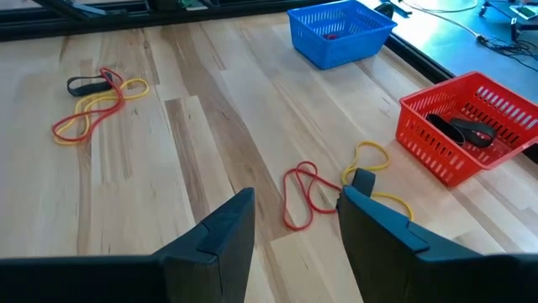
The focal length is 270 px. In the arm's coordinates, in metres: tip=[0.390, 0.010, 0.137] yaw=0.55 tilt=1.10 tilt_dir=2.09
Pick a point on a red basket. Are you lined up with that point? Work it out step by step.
Red basket: at (469, 98)
Where the gripper would land if lowered vertically: (278, 298)
Offset right in the picture ≈ 0.264 m
Offset up in the picture ≈ 0.245 m
Picture right, in the arm's axes = (cos(yaw), sin(yaw)) = (cos(0.55), sin(0.55)) = (0.853, 0.523)
Picture up, in the arm's axes = (-sin(yaw), cos(yaw)) = (-0.523, 0.853)
Move = offset right × picture right + offset up × picture up = 0.264 × (0.853, 0.523) + 0.245 × (-0.523, 0.853) = (0.097, 0.347) m
New position = tip + move = (0.390, 0.010) + (0.097, 0.347) = (0.487, 0.357) m
Distance to move = √(0.097² + 0.347²) = 0.360 m
Lined up (within 0.02 m)? 0.360 ≥ 0.02, so no
